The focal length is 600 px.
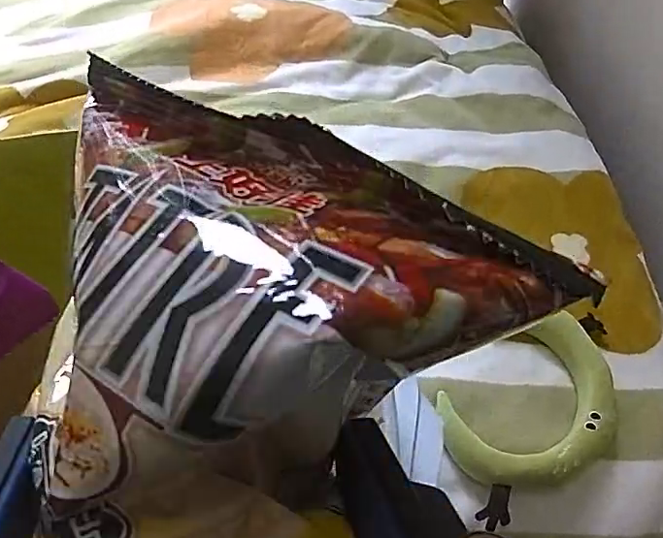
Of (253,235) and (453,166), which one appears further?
(453,166)

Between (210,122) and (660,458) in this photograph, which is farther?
(660,458)

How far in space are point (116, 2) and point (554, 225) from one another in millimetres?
707

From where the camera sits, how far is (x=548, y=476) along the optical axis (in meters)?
0.467

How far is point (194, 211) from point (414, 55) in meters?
0.794

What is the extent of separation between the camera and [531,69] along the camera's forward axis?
2.737ft

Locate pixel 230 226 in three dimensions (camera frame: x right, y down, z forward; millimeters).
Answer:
(-17, -7, 98)

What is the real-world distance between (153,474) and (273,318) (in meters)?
0.031

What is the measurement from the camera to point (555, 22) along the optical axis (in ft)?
3.556

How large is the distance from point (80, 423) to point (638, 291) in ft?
2.106

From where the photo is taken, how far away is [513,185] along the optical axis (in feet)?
2.214

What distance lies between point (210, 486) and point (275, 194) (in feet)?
0.171

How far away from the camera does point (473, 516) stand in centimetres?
46.0

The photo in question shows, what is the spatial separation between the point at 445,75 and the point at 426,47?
0.068 meters

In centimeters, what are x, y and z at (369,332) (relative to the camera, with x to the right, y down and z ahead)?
(0.6, 0.9, 8.6)

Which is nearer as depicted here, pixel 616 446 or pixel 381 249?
pixel 381 249

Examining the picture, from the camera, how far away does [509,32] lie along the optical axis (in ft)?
2.988

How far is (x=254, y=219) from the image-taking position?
0.100 m

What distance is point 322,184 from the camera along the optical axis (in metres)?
0.111

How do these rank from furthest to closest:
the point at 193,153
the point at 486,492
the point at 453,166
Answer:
the point at 453,166 → the point at 486,492 → the point at 193,153

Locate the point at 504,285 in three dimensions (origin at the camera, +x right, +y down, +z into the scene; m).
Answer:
(0.029, 0.003, 0.098)

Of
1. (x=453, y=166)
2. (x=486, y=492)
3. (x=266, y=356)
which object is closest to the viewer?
(x=266, y=356)

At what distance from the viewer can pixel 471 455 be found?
0.476 metres
